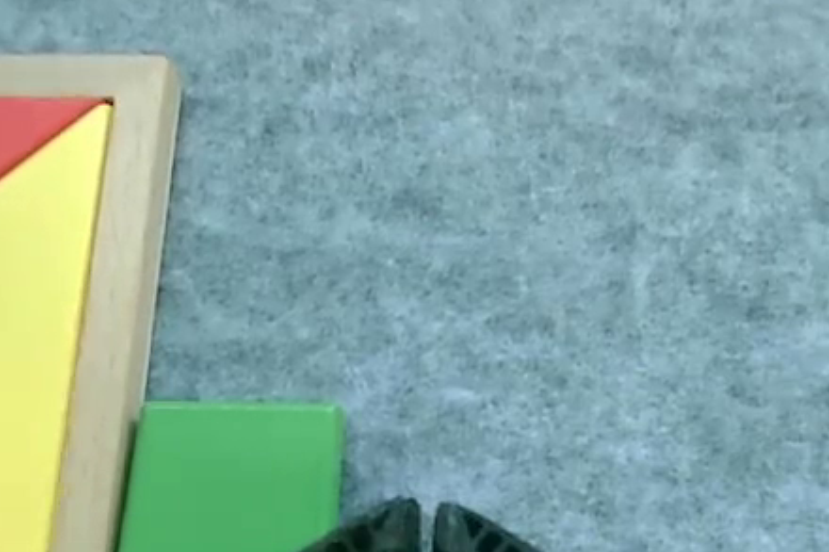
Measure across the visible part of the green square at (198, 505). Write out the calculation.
Physical span ≈ 3.6 cm
Edges: (124, 504), (337, 507)
Span in pixels = √((337 − 124)² + (507 − 504)²) = 213 px
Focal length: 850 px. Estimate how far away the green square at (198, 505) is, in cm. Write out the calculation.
Distance = focal length × physical span ÷ span in pixels = 850 × 3.6 ÷ 213 = 14.4 cm
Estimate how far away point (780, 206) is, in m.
0.17
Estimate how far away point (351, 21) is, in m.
0.18
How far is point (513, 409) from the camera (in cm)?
15.8
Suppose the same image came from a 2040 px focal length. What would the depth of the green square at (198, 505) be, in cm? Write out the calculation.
Distance = focal length × physical span ÷ span in pixels = 2040 × 3.6 ÷ 213 = 34.5 cm
